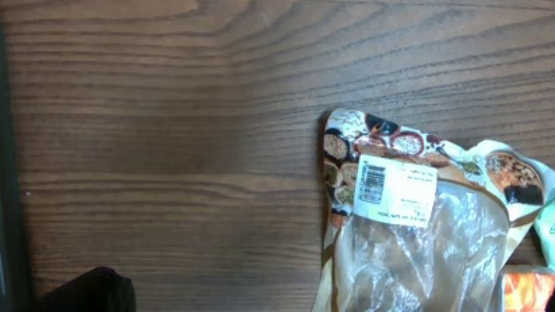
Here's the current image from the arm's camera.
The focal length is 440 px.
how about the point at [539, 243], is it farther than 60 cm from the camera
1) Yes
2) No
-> 2) No
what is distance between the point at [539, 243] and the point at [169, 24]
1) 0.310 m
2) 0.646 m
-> 1) 0.310 m
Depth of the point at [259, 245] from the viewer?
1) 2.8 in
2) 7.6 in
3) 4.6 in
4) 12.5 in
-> 4) 12.5 in
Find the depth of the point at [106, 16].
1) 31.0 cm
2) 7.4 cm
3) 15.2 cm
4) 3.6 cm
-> 1) 31.0 cm
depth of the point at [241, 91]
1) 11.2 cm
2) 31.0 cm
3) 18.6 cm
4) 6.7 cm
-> 2) 31.0 cm
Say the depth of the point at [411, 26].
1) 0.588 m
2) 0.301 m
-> 2) 0.301 m
